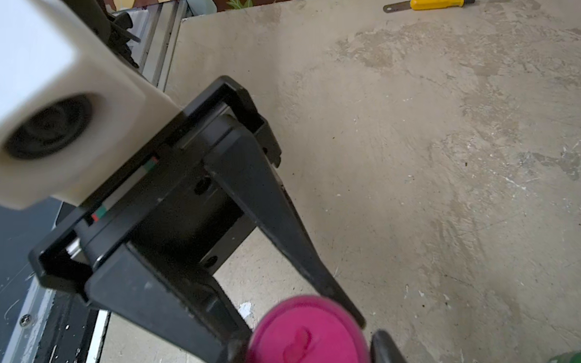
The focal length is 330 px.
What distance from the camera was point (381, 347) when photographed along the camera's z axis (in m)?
0.086

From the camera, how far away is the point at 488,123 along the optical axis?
13.90 inches

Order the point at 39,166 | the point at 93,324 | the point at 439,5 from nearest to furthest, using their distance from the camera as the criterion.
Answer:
the point at 39,166 < the point at 93,324 < the point at 439,5

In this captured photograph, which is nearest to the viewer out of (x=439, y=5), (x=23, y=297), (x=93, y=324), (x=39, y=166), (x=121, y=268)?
(x=39, y=166)

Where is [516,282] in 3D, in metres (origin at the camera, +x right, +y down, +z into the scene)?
(0.192, 0.079, 0.272)

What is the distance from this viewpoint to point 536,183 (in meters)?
0.311

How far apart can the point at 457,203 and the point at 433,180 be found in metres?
0.032

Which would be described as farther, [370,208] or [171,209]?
[370,208]

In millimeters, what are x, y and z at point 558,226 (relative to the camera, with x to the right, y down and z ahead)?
(245, 38, 288)

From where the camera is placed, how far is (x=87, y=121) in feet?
0.247

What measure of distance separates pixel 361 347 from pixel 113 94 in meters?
0.082

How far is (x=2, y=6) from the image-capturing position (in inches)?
2.22

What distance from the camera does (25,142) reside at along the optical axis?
0.218ft

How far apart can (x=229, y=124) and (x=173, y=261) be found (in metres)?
0.059

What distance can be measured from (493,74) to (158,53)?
47.7 cm

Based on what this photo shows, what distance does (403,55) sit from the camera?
0.427 meters

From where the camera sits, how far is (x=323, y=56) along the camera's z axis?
1.479 feet

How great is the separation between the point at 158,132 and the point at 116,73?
70mm

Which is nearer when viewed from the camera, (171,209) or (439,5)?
(171,209)

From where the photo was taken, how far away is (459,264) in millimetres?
287

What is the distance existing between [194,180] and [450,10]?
48.5 cm

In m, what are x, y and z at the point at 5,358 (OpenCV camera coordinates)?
(-0.255, 0.147, 0.316)

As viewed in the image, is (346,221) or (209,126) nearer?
(209,126)
